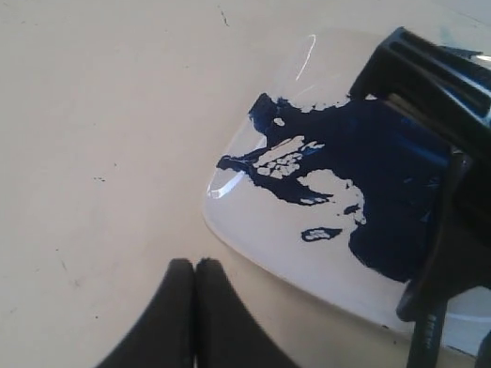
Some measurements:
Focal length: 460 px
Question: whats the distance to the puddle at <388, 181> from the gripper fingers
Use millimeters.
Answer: 212 mm from the fingertips.

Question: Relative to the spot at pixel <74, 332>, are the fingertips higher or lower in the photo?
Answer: In the photo, the fingertips appear higher than the spot at pixel <74, 332>.

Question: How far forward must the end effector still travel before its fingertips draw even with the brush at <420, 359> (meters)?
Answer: About 0.072 m.

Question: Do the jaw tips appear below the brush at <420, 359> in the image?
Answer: No.

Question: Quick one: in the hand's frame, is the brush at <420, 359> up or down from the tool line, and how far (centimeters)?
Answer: For the arm to point straight at the brush at <420, 359>, its up/down shift in gripper coordinates is 8.7 cm down.

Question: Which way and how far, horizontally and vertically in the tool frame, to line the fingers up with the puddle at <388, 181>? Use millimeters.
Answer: Move the gripper 122 mm right and 37 mm down.

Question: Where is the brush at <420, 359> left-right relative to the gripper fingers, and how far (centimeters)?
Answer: About 10.6 cm right, I think.

